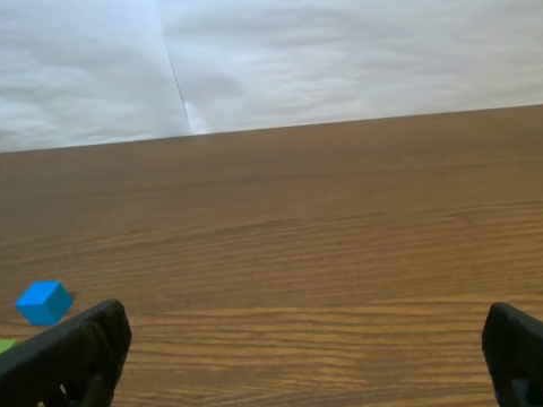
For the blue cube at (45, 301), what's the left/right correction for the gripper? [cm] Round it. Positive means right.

-22

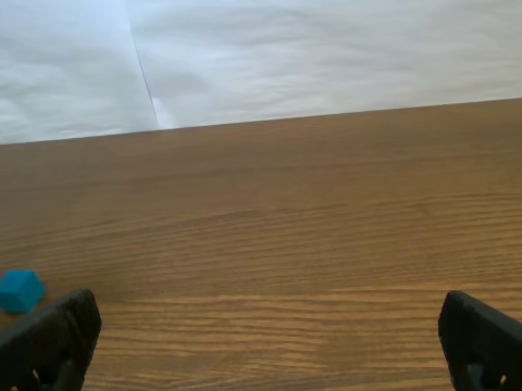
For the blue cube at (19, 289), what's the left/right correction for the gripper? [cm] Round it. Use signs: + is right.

-22

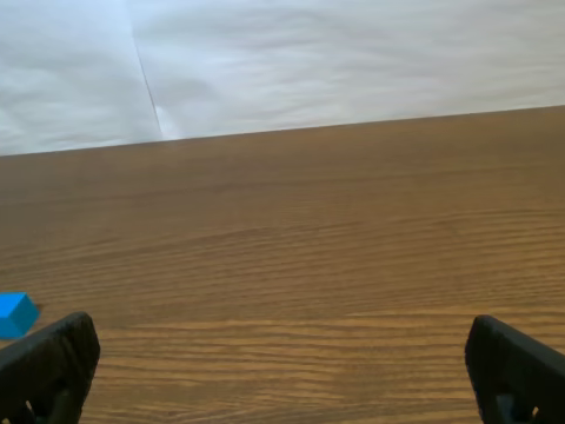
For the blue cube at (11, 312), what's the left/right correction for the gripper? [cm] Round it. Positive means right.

-22

